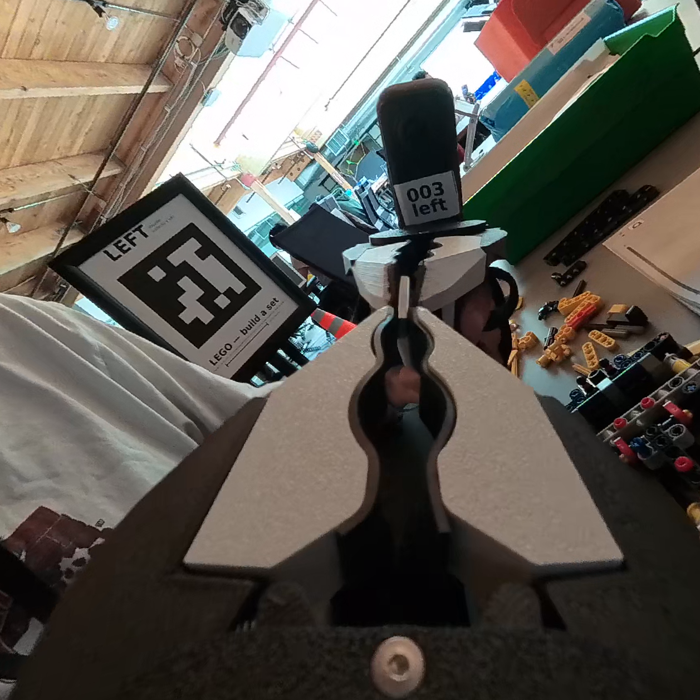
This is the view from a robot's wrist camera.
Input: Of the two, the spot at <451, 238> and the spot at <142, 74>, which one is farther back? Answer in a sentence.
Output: Between the spot at <451, 238> and the spot at <142, 74>, the object deeper in the scene is the spot at <142, 74>.
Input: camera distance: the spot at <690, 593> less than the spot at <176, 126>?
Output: Yes.
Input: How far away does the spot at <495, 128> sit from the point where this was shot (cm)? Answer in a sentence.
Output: From where the picture was taken, the spot at <495, 128> is about 113.1 cm away.
